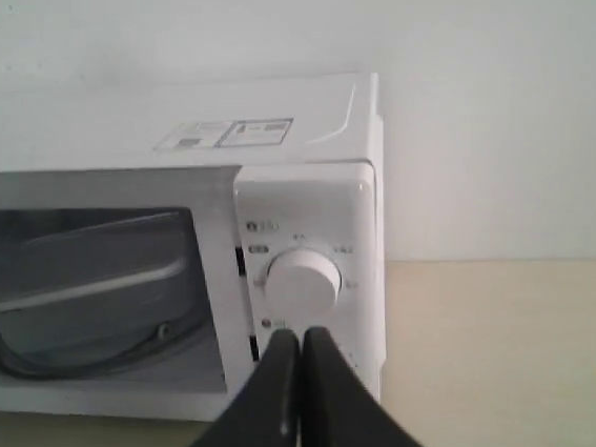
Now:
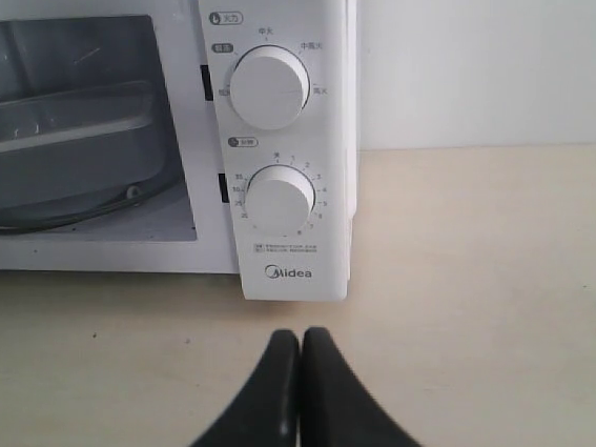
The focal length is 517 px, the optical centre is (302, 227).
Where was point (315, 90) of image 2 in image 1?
[347, 285]
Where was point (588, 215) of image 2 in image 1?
out of view
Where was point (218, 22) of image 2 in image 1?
[254, 230]
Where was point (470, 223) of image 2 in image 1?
[498, 360]
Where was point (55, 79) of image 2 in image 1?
[92, 213]
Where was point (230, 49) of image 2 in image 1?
[265, 250]
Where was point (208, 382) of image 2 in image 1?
out of view
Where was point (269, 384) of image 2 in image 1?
on the gripper
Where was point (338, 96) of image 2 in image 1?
[368, 288]
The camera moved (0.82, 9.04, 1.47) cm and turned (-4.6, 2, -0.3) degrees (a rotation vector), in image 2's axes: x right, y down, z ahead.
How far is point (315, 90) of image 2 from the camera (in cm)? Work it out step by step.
In image 1: (347, 285)
Lens distortion: small
Corrected for the turn = (347, 285) rotated by (4.6, -2, 0.3) degrees = (328, 243)
Shift in y = 243 - 90 = 153 px
Pixels from centre = 243 - 227 = 16 px
Depth = (focal length * move down - pixels from centre * move ahead) / shift = (517 * 9.04 - 16 * 1.47) / 153 = (4673.68 - 23.52) / 153 = 4650.16 / 153 = 30.4 cm
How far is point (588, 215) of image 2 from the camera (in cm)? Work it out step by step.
In image 1: out of view, so can't triangulate
Estimated depth ≈ 49.6 cm
